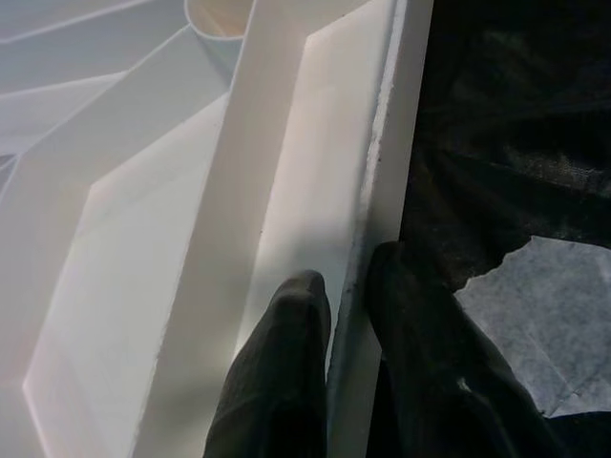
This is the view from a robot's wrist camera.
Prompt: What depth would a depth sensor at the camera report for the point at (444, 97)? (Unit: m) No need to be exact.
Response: 0.12m

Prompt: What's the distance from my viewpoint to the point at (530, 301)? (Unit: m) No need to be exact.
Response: 0.09m

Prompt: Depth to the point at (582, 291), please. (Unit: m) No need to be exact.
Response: 0.09m

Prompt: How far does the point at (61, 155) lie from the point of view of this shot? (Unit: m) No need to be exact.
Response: 0.20m

